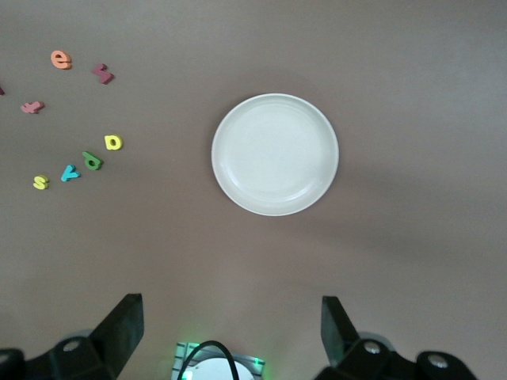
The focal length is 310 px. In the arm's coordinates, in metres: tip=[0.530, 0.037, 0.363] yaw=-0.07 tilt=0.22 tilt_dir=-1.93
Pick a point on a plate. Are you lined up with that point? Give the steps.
Plate: at (275, 146)
Going straight down, the gripper lands at: (260, 156)
Offset right in the picture ~ 0.024 m
Offset up in the picture ~ 0.017 m
Picture right, in the arm's axes = (cos(yaw), sin(yaw)) = (cos(-0.07), sin(-0.07)) = (0.998, -0.070)
Picture up, in the arm's axes = (-sin(yaw), cos(yaw)) = (0.070, 0.998)
Move = offset right * picture right + offset up * picture up = 0.024 * (0.998, -0.070) + 0.017 * (0.070, 0.998) = (0.025, 0.015) m
New position = tip + move = (0.530, 0.037) + (0.025, 0.015) = (0.555, 0.052) m
Length of the move = sqrt(0.025**2 + 0.015**2) = 0.029 m
Lined up (within 0.02 m)? 0.029 >= 0.02, so no
